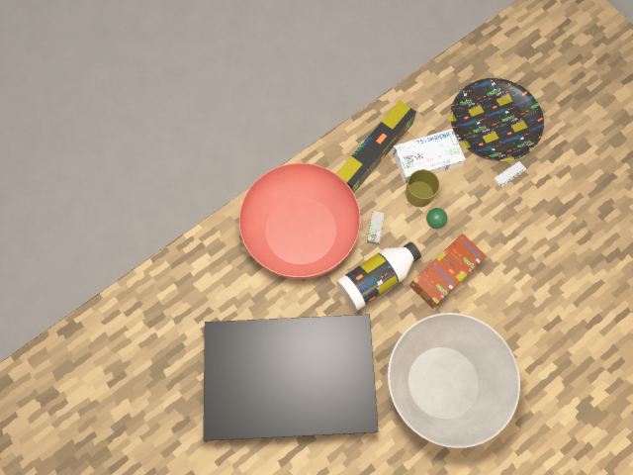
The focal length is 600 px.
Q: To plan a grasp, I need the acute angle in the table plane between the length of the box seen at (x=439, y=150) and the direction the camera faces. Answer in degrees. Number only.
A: 73
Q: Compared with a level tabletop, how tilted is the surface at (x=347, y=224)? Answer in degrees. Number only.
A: 45
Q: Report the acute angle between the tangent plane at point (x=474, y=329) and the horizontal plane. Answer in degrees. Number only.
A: 67
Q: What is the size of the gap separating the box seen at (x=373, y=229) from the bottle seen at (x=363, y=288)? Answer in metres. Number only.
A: 0.018
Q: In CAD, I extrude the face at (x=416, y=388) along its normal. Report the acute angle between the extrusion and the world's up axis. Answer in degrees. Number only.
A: 0
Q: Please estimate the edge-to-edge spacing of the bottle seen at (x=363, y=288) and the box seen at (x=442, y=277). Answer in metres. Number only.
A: 0.011
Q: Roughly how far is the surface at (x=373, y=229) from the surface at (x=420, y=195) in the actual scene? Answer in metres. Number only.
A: 0.104
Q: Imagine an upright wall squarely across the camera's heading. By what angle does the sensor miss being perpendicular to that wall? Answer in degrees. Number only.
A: 18
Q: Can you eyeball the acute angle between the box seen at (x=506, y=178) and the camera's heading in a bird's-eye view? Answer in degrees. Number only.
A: 56
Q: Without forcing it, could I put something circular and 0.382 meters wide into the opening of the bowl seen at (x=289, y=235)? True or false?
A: false
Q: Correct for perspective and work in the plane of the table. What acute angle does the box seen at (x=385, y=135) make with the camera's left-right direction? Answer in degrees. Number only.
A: 51
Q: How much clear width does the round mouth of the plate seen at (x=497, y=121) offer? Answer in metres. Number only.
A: 0.151
